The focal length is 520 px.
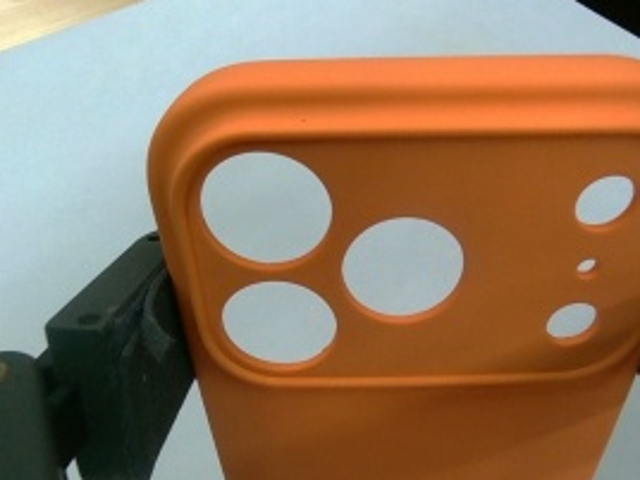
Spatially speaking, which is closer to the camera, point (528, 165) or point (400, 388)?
point (528, 165)

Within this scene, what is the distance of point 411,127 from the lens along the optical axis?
2.26 inches

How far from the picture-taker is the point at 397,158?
60mm

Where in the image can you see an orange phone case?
[423,304]

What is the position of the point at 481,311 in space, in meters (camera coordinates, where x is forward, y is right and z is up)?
(0.076, 0.024, -0.011)

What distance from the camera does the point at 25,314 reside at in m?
0.23

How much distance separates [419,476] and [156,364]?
0.174 feet

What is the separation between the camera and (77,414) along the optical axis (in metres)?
0.07

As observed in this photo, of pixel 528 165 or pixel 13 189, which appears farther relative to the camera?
pixel 13 189

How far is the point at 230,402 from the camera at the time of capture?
0.292 ft

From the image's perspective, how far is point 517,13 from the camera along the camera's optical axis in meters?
0.40

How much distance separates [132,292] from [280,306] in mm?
173

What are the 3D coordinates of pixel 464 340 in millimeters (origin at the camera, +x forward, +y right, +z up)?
(79, 22, -16)

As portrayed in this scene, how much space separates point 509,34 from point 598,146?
370 millimetres

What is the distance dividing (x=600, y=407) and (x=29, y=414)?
8.4cm

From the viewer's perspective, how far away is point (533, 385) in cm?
8.3

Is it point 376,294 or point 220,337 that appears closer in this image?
point 220,337

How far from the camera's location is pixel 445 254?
0.27 m
